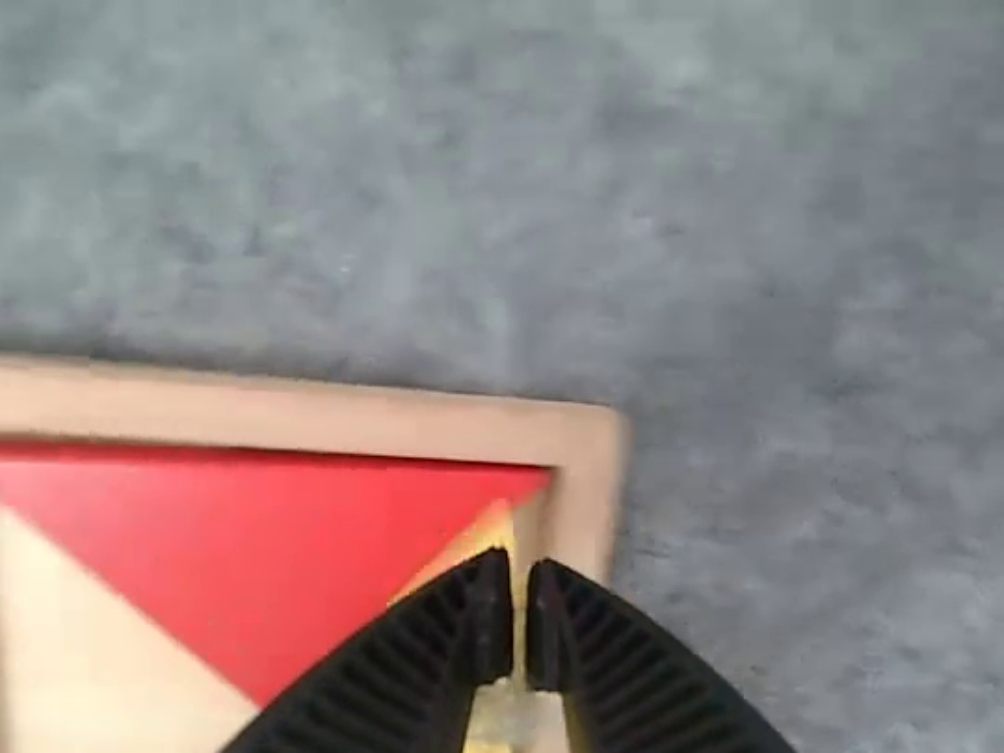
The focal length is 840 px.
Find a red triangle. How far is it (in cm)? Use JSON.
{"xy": [250, 540], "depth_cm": 14.7}
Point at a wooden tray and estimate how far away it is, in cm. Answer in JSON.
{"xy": [305, 400], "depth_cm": 14.5}
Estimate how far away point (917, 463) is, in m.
0.178
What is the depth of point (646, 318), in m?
0.159
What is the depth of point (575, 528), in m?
0.159
